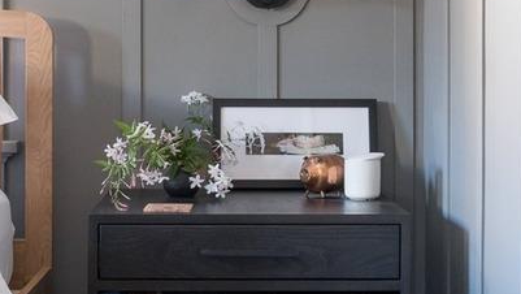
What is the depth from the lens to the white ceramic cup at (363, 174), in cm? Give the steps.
Opposite edges: (364, 154), (364, 202)
Actual span across the line of sight ≈ 10.7 cm
Apparent span = 202 - 154 = 48 px
Focal length ≈ 1060 px
Distance = focal length · actual span / apparent span = 1060 · 10.7 / 48 = 236.3 cm
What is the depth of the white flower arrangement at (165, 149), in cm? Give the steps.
Opposite edges: (101, 155), (229, 154)
Actual span across the line of sight ≈ 29.3 cm
Apparent span = √((229 - 101)² + (155 - 154)²) = 128 px
Distance = focal length · actual span / apparent span = 1060 · 29.3 / 128 = 242.6 cm
